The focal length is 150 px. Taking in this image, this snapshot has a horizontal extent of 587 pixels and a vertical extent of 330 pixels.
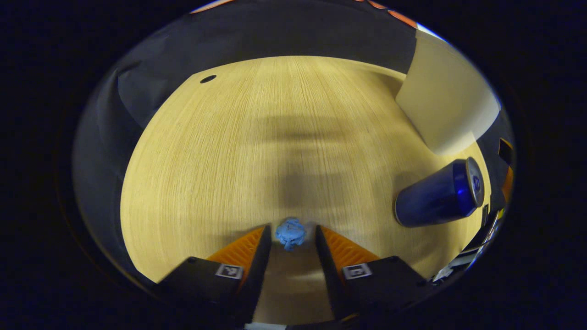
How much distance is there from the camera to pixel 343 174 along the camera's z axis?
7.01 inches

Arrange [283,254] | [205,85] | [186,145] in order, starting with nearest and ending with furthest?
[283,254]
[186,145]
[205,85]

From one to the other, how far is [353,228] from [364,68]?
548 millimetres

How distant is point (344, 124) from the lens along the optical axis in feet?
0.71

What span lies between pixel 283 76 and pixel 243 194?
0.31m

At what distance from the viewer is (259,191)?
0.17 metres

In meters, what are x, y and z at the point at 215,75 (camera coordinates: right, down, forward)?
(-0.230, -0.316, 0.313)

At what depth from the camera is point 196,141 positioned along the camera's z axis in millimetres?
202

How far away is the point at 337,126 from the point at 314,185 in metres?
0.12

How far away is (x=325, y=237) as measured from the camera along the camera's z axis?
0.11 m

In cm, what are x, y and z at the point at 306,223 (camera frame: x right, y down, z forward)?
(1.6, 6.9, 15.1)

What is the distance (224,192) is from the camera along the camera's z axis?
0.547 feet

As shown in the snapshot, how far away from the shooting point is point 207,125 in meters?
0.22

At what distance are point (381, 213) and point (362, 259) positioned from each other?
0.11 meters

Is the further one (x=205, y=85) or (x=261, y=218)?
(x=205, y=85)

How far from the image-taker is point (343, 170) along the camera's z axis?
180 mm

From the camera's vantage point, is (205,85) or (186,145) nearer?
(186,145)

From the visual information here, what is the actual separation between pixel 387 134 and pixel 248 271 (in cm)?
27.7

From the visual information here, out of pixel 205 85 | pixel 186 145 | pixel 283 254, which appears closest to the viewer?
pixel 283 254

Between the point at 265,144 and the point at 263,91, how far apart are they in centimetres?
15.1

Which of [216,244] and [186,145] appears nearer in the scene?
[216,244]

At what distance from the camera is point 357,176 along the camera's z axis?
177 millimetres

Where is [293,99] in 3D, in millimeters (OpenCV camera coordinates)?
(3, -144, 243)
